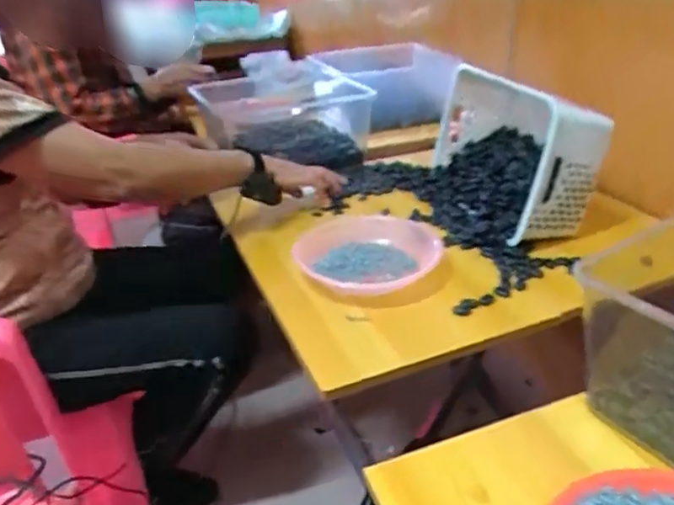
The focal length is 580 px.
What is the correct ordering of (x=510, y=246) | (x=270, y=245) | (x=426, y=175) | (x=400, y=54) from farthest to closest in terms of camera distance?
(x=400, y=54) > (x=426, y=175) > (x=270, y=245) > (x=510, y=246)

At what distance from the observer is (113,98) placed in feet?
4.784

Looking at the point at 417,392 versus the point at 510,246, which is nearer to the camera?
the point at 510,246

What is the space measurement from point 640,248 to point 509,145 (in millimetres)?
271

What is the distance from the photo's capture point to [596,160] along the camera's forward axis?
74.6 centimetres

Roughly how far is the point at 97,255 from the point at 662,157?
911mm

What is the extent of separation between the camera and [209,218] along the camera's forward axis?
1.337m

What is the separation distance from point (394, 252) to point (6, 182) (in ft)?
1.638

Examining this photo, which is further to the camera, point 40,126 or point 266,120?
point 266,120

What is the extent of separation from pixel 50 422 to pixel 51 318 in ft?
0.477

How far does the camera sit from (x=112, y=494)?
2.882ft

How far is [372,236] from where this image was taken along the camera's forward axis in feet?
2.791

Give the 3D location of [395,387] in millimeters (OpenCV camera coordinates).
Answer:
(117, 269, 1150)

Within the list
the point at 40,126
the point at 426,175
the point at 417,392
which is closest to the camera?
the point at 40,126

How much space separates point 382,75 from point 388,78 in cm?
1.6

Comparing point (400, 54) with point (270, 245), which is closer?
point (270, 245)

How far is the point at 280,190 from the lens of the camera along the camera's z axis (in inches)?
37.22

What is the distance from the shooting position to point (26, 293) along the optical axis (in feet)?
2.673

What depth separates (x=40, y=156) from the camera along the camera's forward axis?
2.306 feet

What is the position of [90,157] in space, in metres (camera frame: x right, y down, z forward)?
(-0.304, -0.117, 0.735)

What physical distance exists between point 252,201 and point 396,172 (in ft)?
0.912

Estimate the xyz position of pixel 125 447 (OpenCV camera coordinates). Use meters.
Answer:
(-0.334, 0.309, 0.940)

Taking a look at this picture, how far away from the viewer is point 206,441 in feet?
3.821
